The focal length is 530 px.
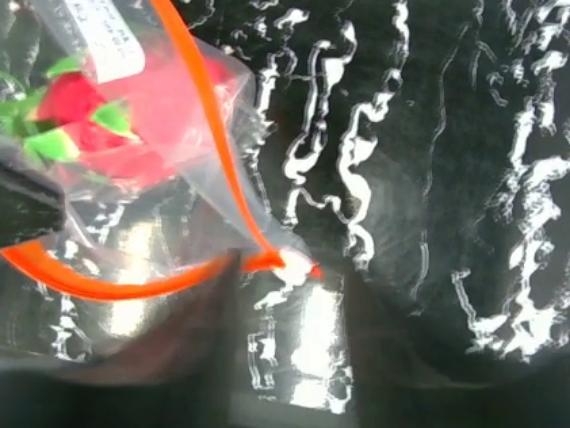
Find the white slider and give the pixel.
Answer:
(294,262)

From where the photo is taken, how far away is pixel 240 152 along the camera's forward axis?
15.70 inches

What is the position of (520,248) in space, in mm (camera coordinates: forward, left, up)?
(388, -174, -25)

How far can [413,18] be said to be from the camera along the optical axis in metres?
0.378

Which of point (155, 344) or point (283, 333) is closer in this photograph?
point (155, 344)

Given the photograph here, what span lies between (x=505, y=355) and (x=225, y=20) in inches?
12.81

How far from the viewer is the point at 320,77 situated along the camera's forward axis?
38.7 centimetres

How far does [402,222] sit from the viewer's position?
0.392 metres

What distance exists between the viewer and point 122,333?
0.418 metres

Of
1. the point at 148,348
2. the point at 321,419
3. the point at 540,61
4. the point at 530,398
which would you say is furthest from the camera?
the point at 321,419

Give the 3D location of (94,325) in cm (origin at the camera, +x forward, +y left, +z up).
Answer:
(41.8, 14.8, -8.7)

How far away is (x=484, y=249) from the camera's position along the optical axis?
39.0cm

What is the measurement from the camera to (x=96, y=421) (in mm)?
49

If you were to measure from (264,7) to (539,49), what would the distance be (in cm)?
20.3

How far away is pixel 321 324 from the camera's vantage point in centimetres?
40.4

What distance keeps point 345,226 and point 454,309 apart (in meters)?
0.102

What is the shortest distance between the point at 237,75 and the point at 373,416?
325mm

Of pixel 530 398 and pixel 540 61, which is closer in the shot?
pixel 530 398
